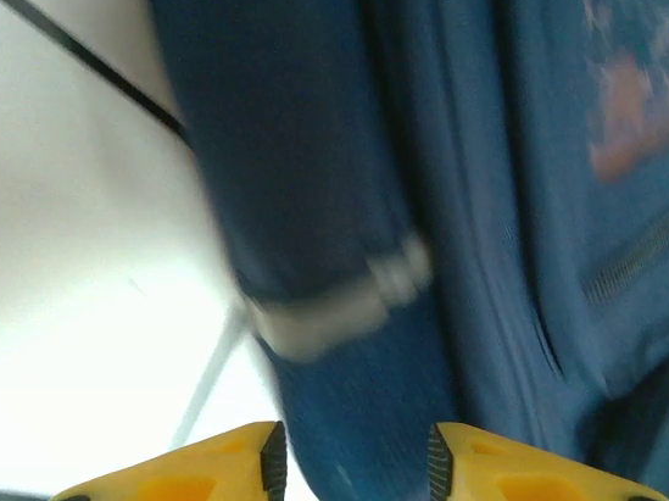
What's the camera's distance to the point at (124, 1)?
12 cm.

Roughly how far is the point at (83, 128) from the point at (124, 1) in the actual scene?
3 cm.

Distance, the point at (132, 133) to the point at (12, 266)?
4 cm.

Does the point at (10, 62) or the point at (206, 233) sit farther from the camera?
The point at (206, 233).

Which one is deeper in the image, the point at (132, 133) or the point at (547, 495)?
The point at (132, 133).

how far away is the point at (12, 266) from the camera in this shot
11 cm.

